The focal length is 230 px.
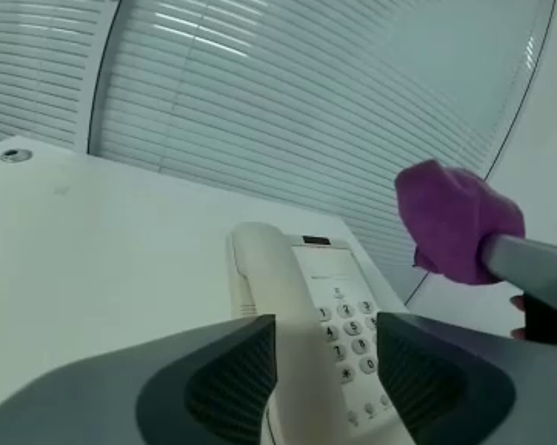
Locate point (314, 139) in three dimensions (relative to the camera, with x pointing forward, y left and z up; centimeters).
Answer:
(50.1, -7.8, 18.9)

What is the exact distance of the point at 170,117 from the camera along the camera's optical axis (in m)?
0.45

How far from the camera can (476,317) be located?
0.57 metres

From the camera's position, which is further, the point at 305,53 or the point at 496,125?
the point at 496,125

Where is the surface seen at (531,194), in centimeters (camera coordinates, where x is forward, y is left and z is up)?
(44.4, -75.2, 6.9)

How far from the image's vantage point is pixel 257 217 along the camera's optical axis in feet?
1.46

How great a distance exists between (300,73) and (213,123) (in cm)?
21.1

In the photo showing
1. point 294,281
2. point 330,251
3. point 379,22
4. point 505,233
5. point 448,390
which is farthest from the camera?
point 379,22

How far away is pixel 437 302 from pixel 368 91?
76.8 cm

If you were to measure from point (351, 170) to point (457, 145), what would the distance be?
35.3 cm

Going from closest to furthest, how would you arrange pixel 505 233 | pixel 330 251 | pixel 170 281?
1. pixel 505 233
2. pixel 170 281
3. pixel 330 251

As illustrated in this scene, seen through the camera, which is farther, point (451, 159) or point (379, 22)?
point (451, 159)

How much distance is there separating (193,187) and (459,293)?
0.87 meters

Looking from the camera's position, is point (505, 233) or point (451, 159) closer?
point (505, 233)

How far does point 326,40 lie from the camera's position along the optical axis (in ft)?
1.28

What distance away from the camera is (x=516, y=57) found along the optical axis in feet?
1.25

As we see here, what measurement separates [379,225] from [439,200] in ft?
1.85

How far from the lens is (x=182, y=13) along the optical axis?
13.58 inches

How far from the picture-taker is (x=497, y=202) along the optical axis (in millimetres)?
107

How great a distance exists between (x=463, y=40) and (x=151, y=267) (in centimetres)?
81.5

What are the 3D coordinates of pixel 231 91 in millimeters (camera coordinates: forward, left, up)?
(436, 103, 262)

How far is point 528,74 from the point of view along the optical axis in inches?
15.78

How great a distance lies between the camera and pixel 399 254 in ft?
2.34
